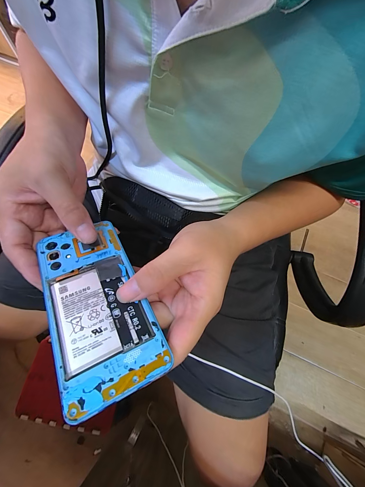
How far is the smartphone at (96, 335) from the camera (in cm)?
18.1
